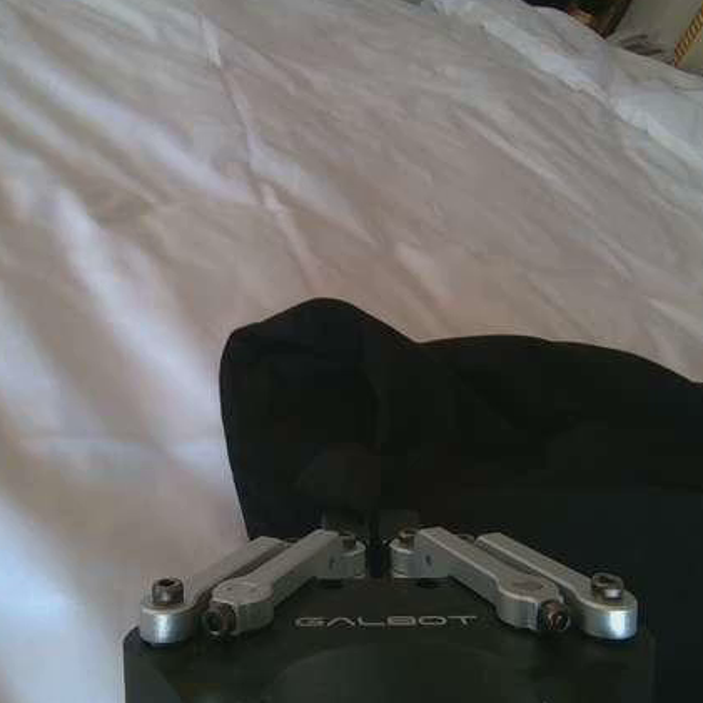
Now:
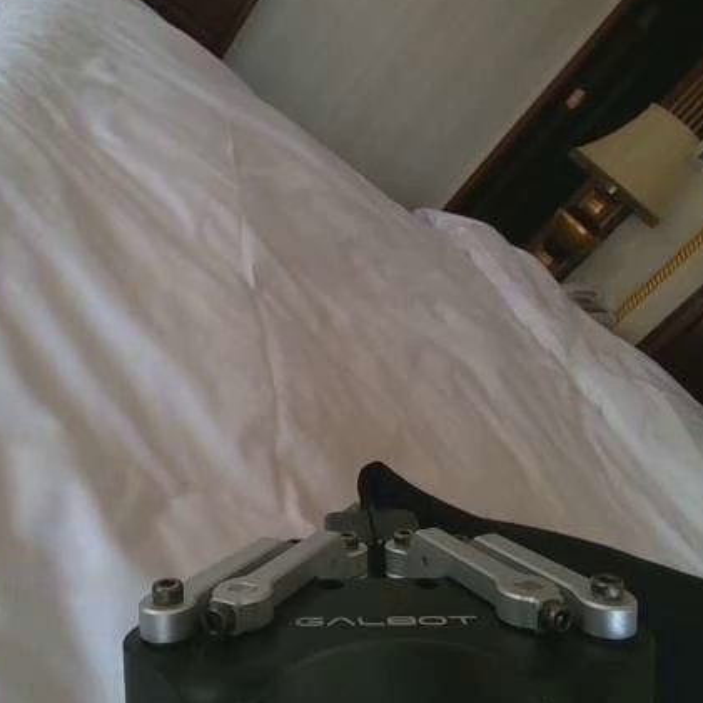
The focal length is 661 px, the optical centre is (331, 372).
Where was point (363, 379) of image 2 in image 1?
[348, 122]
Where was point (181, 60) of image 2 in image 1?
out of view
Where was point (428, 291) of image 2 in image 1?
[426, 55]
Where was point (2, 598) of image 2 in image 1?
[11, 253]
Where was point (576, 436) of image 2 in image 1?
[612, 151]
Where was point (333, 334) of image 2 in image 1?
[312, 93]
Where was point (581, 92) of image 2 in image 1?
out of view
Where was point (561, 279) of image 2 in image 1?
[607, 34]
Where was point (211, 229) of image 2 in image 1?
[172, 30]
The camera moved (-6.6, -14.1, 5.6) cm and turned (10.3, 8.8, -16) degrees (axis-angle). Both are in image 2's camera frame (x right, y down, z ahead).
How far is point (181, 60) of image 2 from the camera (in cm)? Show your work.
In image 1: out of view, so can't triangulate
Estimated depth ≈ 112.1 cm
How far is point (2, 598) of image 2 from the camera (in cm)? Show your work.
In image 1: (11, 253)
Lens distortion: small
With the camera's turn undone = (11, 253) rotated by (-10.3, -8.8, 16) degrees = (-79, 264)
Parallax in y = 264 − 598 = -334 px
Pixels from centre = 264 − 372 = -108 px
Depth = (focal length × move down − pixels from centre × move ahead) / parallax = (661 × (-14.1) − (-108) × 5.6) / (-334) = (-9320.1 − (-604.8)) / (-334) = -8715.3 / (-334) = 26.1 cm
